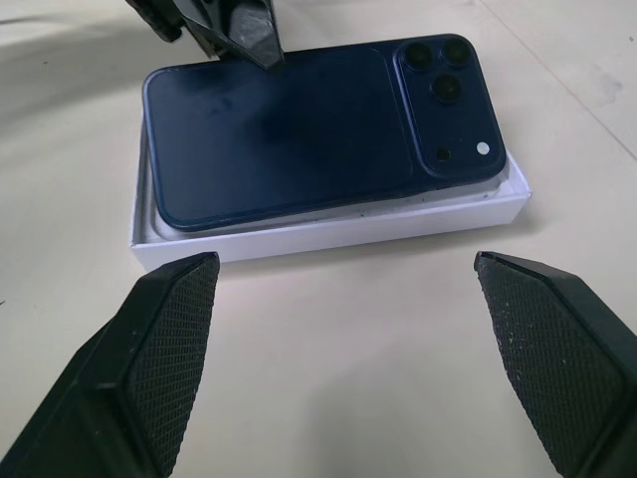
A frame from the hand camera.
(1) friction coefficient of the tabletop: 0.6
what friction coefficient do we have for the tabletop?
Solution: 0.6
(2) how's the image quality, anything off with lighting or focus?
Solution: Lighting is soft and fairly even, and the image is a bit grainy but clear enough to make things out.
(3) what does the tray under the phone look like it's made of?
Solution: White cardboard, by the look of it
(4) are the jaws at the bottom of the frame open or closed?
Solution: They're open, with a wide gap between them.
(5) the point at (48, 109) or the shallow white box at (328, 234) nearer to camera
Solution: the shallow white box at (328, 234)
